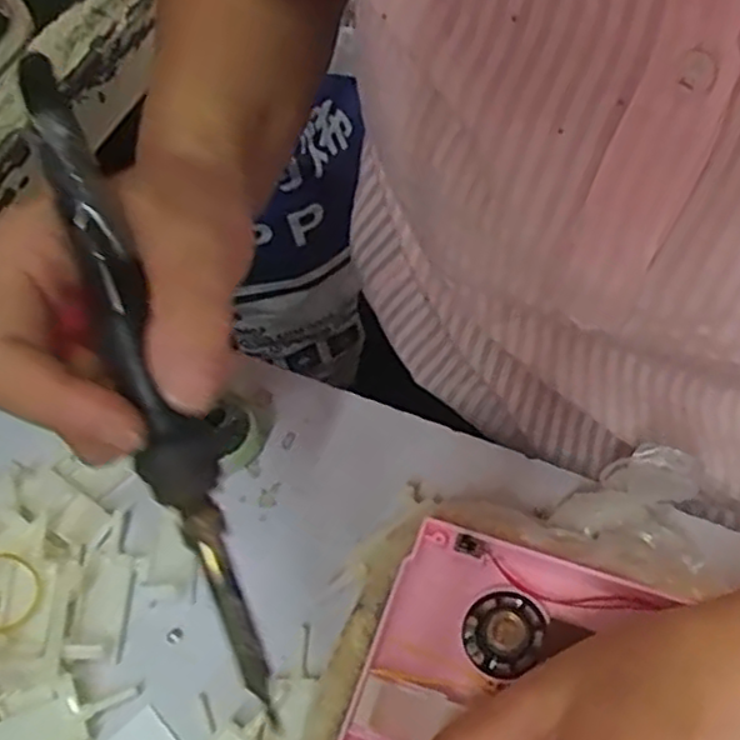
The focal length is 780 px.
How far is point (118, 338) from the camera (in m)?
0.206
